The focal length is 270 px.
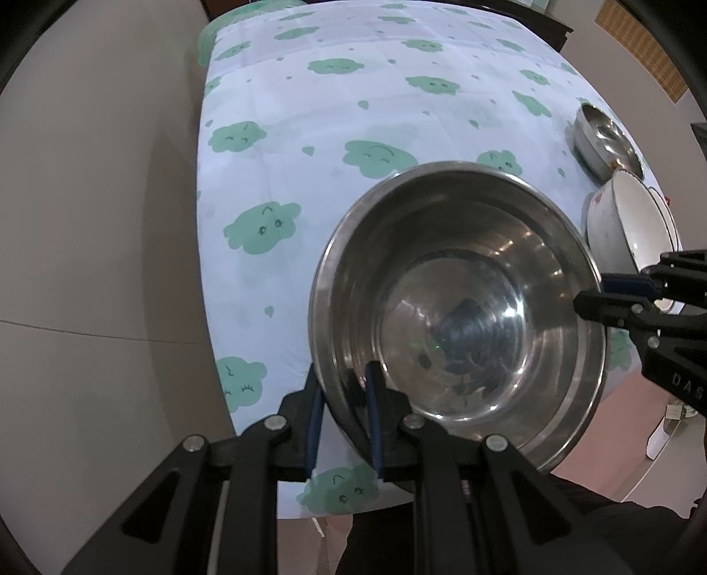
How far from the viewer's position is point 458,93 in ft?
0.762

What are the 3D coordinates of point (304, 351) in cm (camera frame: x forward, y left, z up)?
(19.3, 3.0, -3.6)

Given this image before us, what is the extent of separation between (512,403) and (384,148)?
0.235 metres

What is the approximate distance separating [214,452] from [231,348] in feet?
0.449

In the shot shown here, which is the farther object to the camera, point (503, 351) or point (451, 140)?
point (451, 140)

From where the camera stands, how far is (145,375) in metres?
0.356

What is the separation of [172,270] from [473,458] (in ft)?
2.155

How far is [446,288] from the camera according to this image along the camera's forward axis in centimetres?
17.1

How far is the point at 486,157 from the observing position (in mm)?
218

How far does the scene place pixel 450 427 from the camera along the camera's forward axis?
0.151 meters

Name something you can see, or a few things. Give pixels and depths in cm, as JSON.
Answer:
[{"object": "large steel bowl", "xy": [460, 310], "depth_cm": 17.0}, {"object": "table", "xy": [336, 111], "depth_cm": 23.0}]

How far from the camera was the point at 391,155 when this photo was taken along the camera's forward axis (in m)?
0.219

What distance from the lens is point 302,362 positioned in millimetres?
192

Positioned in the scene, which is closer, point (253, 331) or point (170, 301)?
point (253, 331)

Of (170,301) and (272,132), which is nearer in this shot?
(272,132)

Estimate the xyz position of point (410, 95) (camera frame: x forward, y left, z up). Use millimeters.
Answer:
(232, -72, 230)

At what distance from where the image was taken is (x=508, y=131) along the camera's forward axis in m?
0.224

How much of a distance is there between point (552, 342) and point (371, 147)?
221mm
